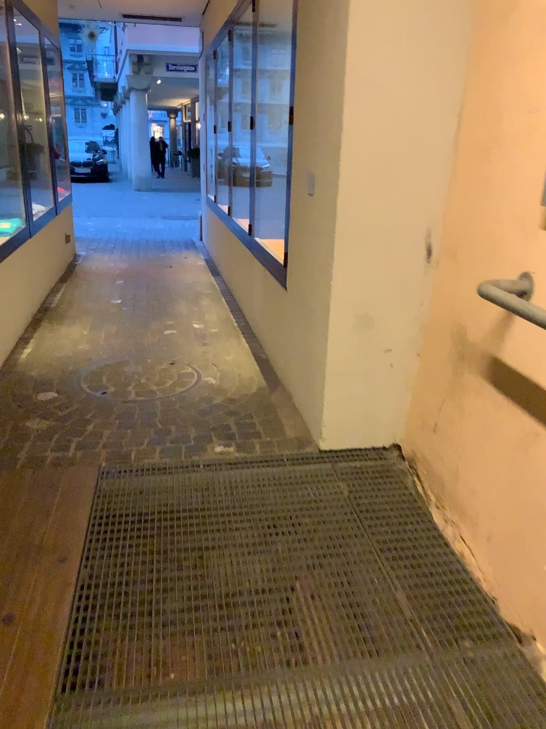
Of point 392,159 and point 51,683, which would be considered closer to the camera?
point 51,683

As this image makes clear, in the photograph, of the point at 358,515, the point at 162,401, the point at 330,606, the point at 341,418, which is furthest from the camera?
the point at 162,401

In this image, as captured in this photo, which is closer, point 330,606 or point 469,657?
point 469,657

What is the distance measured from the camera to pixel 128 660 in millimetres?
1541

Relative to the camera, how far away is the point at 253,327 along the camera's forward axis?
417 cm

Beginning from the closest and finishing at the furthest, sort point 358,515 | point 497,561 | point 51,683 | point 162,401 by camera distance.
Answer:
point 51,683, point 497,561, point 358,515, point 162,401

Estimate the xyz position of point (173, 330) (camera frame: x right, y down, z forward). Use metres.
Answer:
(-0.67, -0.18, 4.12)

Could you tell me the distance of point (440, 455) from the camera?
2.26 meters

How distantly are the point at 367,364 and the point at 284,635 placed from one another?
47.1 inches

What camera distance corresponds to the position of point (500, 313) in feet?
6.31

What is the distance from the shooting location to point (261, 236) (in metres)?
4.39

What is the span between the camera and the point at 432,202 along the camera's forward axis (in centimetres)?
232

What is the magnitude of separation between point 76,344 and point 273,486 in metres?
2.00

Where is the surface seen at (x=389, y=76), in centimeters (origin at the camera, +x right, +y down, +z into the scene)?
(42, -99, 212)

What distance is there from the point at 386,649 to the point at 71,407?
1.91 metres

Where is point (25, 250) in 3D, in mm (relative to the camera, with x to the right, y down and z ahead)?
(-1680, -721, 4105)

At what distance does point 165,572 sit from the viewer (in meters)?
1.83

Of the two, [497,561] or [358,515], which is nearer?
[497,561]

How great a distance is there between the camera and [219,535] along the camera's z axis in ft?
6.64

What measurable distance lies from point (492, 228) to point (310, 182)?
85 cm

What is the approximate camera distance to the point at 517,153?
1.81 metres

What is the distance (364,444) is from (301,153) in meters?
1.28

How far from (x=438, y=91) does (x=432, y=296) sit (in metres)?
0.75
